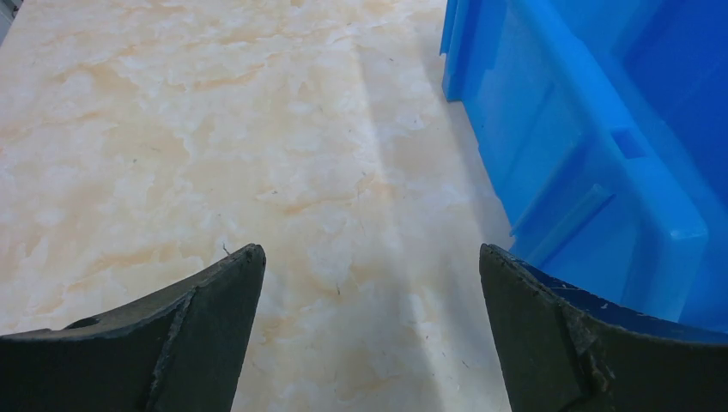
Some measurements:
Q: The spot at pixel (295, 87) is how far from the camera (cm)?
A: 28.2 centimetres.
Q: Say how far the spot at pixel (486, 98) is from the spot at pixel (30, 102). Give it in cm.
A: 33.7 centimetres.
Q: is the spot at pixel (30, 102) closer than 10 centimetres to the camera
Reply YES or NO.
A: NO.
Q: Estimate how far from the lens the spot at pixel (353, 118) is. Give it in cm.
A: 26.4 centimetres.
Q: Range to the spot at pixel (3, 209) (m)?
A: 0.235 metres.
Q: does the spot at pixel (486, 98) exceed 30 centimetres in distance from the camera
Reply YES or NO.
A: NO.
